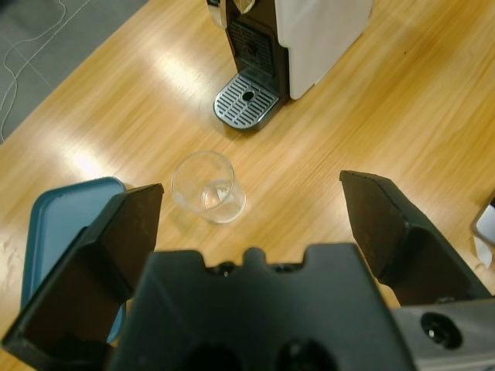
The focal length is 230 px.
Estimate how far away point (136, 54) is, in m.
0.44
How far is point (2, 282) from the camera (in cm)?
35.4
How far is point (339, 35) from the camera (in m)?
0.31
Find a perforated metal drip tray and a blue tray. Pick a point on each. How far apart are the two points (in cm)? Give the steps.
Perforated metal drip tray: at (243, 102), depth ≈ 33.5 cm
Blue tray: at (67, 209), depth ≈ 36.6 cm
Offset across the image ≈ 32.3 cm
Depth offset = 36.6 − 33.5 = 3.1 cm
Distance = √(offset across the image² + depth offset²) = √(32.3² + 3.1²) = 32.4 cm
